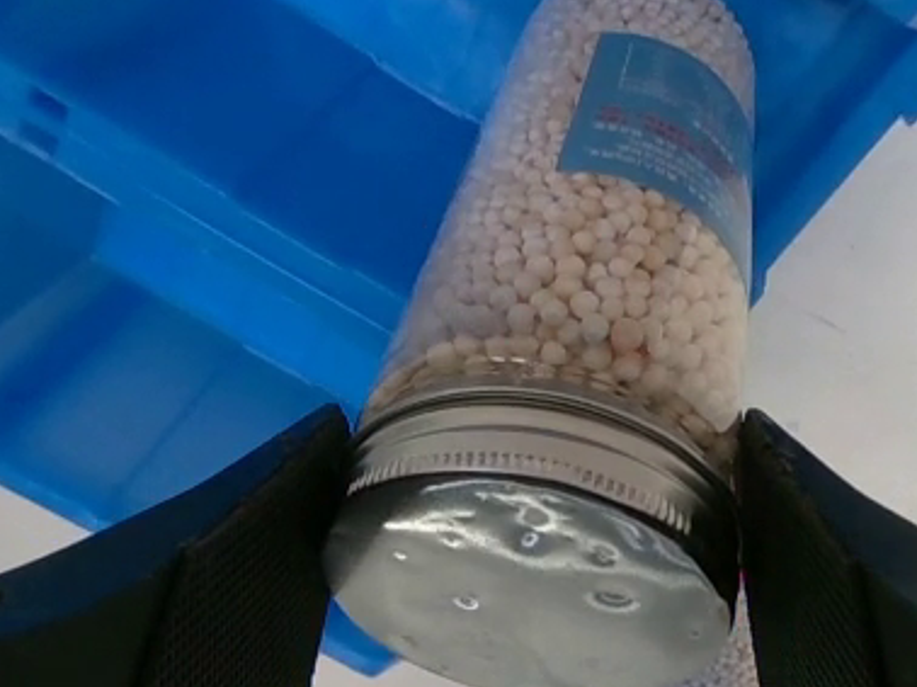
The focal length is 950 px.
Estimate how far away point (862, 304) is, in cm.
36.2
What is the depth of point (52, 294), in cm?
37.7
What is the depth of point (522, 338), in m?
0.131
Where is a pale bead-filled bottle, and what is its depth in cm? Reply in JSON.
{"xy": [537, 537], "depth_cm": 11.7}
